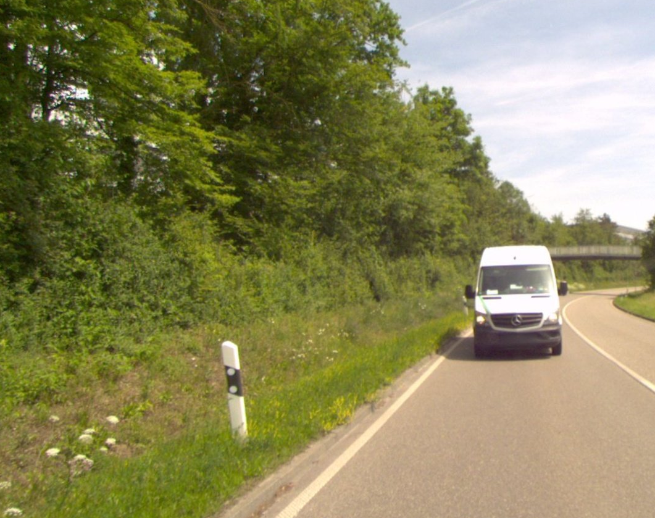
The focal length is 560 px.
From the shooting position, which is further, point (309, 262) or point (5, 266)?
point (309, 262)

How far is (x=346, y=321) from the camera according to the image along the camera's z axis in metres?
17.4

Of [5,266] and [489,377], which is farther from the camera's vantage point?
[489,377]

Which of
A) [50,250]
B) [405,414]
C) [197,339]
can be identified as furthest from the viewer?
[197,339]

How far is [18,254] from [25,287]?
411 mm

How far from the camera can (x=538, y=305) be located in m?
11.8

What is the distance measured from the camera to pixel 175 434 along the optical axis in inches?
291

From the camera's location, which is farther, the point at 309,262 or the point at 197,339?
the point at 309,262

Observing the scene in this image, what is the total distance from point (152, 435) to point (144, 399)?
0.86 metres

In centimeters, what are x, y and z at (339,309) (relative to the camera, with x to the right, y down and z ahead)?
(57, 152, 1762)

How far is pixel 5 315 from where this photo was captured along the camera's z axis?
8.09 meters

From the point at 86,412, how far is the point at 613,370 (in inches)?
315

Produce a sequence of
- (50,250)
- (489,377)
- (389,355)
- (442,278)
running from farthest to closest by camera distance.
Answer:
(442,278) > (389,355) > (489,377) > (50,250)

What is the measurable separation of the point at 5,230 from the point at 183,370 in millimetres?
2931

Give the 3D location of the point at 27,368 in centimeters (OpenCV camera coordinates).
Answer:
(-322, 130, 770)

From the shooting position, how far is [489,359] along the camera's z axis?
12.2 m

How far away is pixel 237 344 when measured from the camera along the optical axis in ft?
37.7

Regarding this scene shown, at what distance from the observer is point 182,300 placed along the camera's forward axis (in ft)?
36.4

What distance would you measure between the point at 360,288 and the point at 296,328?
6992mm

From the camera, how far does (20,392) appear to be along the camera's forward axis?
7.14 m

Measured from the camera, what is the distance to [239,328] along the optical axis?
1251cm

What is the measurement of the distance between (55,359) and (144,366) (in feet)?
3.18

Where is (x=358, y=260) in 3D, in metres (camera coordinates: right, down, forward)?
(1.61, 0.08, 24.32)
